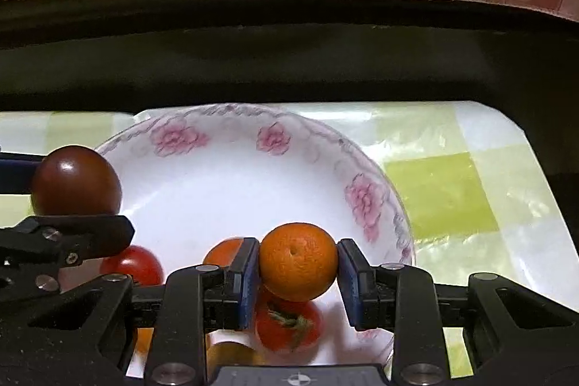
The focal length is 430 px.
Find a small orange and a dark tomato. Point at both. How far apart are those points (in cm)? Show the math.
Small orange: at (297, 253), depth ≈ 13.3 cm
Dark tomato: at (73, 182), depth ≈ 15.1 cm
Offset across the image ≈ 9.1 cm
Depth offset = 15.1 − 13.3 = 1.8 cm
Total distance = √(offset across the image² + depth offset²) = √(9.1² + 1.8²) = 9.3 cm
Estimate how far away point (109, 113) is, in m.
0.269
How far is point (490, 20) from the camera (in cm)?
24.6
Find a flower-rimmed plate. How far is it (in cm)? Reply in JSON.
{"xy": [204, 175], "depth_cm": 22.5}
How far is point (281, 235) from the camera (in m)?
0.138
